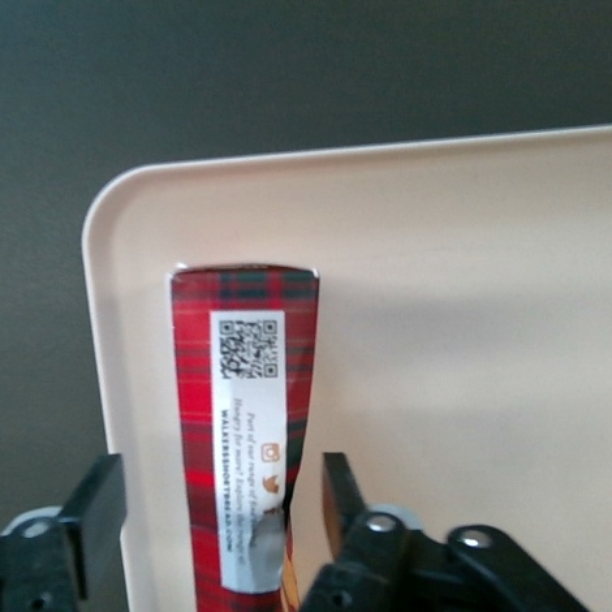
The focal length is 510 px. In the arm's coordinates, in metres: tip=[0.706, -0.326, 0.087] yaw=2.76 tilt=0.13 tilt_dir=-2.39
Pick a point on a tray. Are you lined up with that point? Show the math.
Tray: at (486, 314)
Going straight down, the gripper lands at: (217, 468)
Gap right in the picture ≈ 0.127 m
Gap up in the picture ≈ 0.043 m
Picture right, in the arm's axes = (cos(yaw), sin(yaw)) = (cos(2.76), sin(2.76)) = (-0.928, 0.372)
Picture up, in the arm's axes = (-sin(yaw), cos(yaw)) = (-0.372, -0.928)
Move = gap right * picture right + gap up * picture up = 0.127 * (-0.928, 0.372) + 0.043 * (-0.372, -0.928) = (-0.134, 0.007) m
Goal = tip + move = (0.706, -0.326) + (-0.134, 0.007) = (0.572, -0.319) m
Distance to move = sqrt((-0.134)^2 + 0.007^2) = 0.134 m
Lined up (within 0.02 m)? 0.134 >= 0.02, so no
